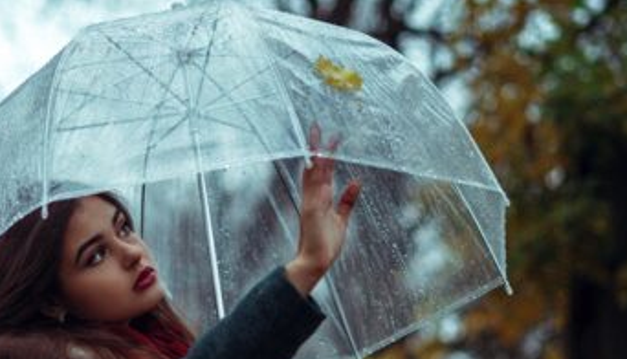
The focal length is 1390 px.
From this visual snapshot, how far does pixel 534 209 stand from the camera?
733 cm

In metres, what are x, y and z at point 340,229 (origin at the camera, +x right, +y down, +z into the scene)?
(0.04, 0.07, 2.06)

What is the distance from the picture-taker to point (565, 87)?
7133 millimetres

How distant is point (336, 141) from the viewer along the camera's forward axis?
2.37m

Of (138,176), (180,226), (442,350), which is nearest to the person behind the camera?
(138,176)

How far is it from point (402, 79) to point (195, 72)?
44 centimetres

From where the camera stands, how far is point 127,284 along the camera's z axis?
94.5 inches

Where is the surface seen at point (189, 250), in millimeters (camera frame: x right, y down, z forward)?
(-276, 158, 3092)

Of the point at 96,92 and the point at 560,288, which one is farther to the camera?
the point at 560,288

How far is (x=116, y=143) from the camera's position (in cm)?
244

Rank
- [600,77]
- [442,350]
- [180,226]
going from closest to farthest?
[180,226] < [600,77] < [442,350]

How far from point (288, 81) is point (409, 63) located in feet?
1.20

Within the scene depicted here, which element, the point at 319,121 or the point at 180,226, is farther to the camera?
the point at 180,226

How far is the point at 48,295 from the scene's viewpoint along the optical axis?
240 cm

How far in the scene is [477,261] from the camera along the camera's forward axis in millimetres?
3022

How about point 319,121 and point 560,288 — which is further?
point 560,288

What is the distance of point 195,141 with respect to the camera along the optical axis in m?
2.43

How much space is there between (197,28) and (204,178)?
0.51 metres

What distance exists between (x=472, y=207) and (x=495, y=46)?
16.9 feet

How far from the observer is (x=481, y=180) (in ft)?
8.93

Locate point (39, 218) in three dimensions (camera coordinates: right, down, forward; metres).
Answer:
(-0.48, 0.07, 2.42)

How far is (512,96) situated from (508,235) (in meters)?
0.96

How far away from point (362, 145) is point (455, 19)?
6.19 metres
